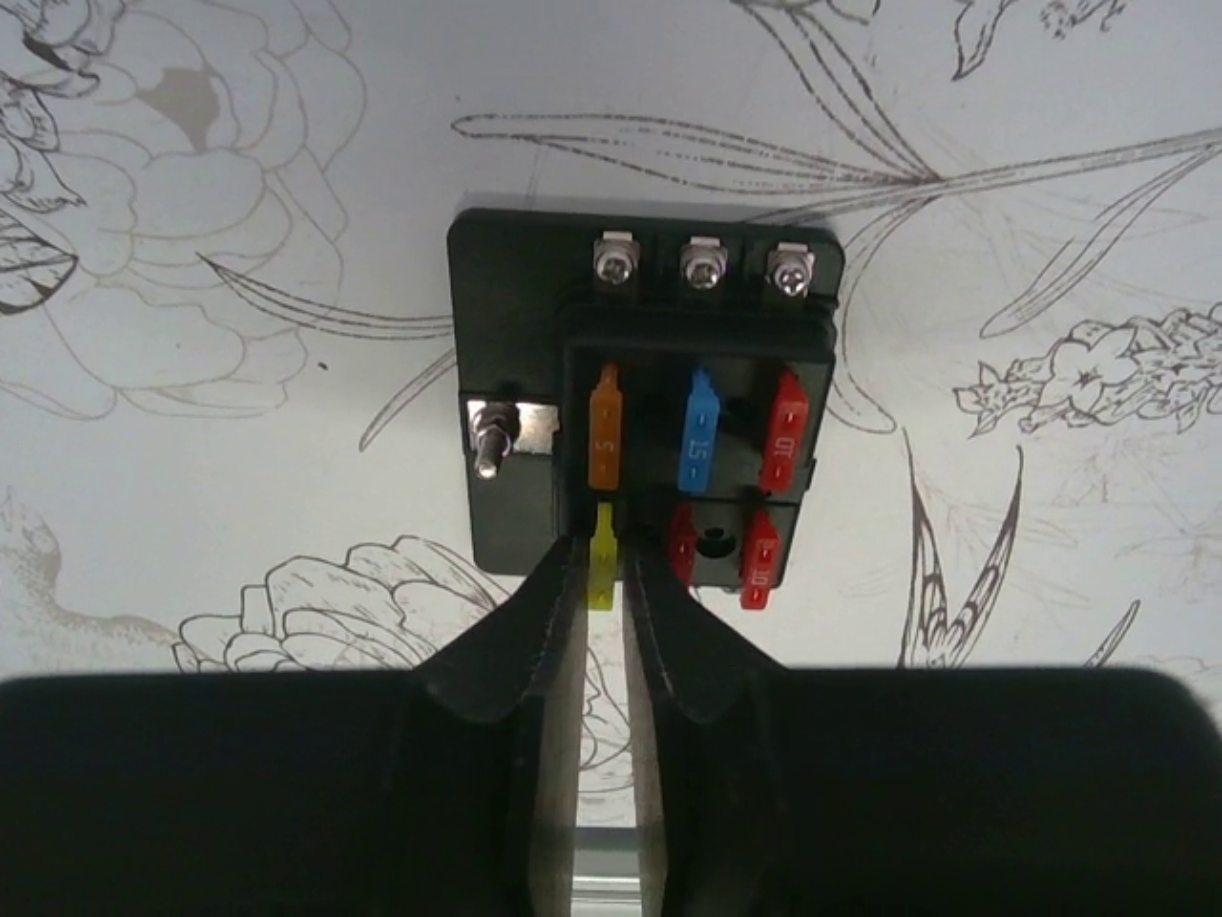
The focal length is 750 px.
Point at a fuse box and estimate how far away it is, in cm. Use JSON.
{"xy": [650, 383], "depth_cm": 13.0}
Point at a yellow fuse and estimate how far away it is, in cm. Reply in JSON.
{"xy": [602, 551], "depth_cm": 14.4}
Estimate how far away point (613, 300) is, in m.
0.133
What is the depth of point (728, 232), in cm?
13.1
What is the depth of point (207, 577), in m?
0.190
